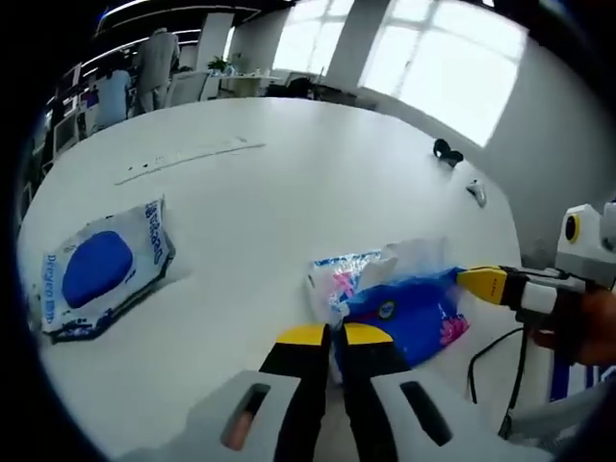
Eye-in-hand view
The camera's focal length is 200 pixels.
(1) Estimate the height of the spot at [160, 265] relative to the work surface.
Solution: 16 mm
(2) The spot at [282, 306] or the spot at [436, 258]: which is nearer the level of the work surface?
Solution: the spot at [282, 306]
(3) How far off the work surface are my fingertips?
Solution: 32 mm
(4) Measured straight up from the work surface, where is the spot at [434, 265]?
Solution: 53 mm
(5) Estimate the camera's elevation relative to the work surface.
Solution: 152 mm
